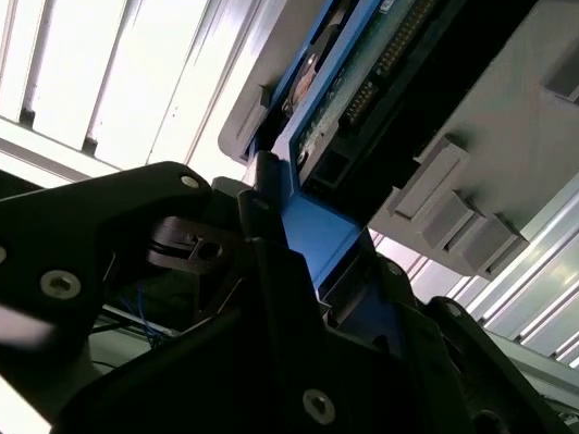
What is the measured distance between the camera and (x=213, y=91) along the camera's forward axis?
0.254m

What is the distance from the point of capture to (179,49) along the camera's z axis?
0.793ft

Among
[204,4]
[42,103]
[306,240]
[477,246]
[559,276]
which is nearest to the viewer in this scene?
[306,240]

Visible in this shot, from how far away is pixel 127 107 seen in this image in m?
0.256

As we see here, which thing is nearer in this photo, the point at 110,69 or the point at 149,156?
the point at 110,69

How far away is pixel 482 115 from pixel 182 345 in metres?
0.242

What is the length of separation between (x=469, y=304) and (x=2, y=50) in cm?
35.8

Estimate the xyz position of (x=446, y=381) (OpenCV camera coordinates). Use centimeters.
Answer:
(2.9, 3.1, 8.1)

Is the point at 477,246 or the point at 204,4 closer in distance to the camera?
the point at 204,4

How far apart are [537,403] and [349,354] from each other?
4.4cm

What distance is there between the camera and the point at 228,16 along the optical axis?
9.24 inches

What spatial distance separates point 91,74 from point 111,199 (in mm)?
194

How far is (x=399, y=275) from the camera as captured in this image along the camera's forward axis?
121 millimetres

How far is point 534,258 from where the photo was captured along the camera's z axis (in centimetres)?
31.7

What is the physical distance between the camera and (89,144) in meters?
0.268

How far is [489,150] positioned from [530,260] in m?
0.102

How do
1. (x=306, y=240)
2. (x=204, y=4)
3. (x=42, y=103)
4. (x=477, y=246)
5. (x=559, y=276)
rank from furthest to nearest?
(x=559, y=276)
(x=477, y=246)
(x=42, y=103)
(x=204, y=4)
(x=306, y=240)

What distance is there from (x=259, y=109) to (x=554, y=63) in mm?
165

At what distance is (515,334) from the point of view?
35.3 centimetres

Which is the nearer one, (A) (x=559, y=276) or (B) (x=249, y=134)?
(B) (x=249, y=134)

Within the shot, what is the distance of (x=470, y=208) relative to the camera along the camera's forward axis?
0.876ft

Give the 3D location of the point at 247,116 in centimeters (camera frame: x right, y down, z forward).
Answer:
(-2.4, -5.7, 24.8)

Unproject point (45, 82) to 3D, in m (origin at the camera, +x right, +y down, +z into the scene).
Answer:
(-0.144, -0.080, 0.247)
